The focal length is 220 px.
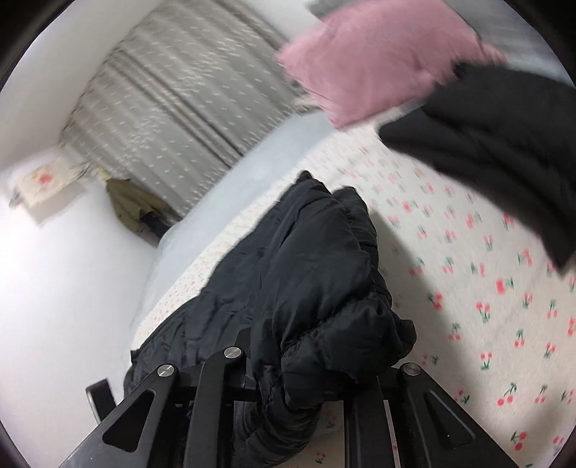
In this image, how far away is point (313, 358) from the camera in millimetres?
66

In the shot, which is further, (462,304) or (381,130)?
(381,130)

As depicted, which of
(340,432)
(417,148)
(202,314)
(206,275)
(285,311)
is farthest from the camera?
(206,275)

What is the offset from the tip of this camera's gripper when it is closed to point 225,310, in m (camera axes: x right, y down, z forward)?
(-0.086, 0.040, 0.153)

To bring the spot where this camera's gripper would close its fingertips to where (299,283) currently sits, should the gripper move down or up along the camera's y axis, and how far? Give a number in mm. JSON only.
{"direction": "up", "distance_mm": 25}

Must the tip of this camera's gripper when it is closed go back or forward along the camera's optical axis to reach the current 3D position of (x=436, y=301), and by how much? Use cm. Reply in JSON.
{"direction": "forward", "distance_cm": 3.9}

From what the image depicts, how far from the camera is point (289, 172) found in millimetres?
613

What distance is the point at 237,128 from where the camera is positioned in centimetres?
209.7

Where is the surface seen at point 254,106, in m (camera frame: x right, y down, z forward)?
(-0.376, -1.565, 1.996)

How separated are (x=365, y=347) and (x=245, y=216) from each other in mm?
596

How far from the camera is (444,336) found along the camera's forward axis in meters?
0.146

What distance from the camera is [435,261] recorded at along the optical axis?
18.9cm

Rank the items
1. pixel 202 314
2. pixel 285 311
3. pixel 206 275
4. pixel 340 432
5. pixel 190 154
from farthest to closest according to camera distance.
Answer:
pixel 190 154
pixel 206 275
pixel 202 314
pixel 340 432
pixel 285 311

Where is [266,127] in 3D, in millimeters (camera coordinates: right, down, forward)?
(-250, -1360, 2155)

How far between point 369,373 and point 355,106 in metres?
0.593

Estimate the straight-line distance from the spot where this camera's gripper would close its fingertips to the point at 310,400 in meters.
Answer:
0.066

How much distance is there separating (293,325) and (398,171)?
1.028ft

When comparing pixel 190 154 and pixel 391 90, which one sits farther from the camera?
pixel 190 154

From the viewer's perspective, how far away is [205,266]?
60.8 cm

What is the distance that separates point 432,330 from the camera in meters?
0.156

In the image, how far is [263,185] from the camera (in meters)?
0.706

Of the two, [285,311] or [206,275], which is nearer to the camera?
[285,311]

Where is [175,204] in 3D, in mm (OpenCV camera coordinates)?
(-1373, -579, 2411)

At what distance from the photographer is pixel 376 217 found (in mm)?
278

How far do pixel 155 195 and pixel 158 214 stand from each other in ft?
0.783

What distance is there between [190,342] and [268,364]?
264 millimetres

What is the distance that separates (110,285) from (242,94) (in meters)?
2.300
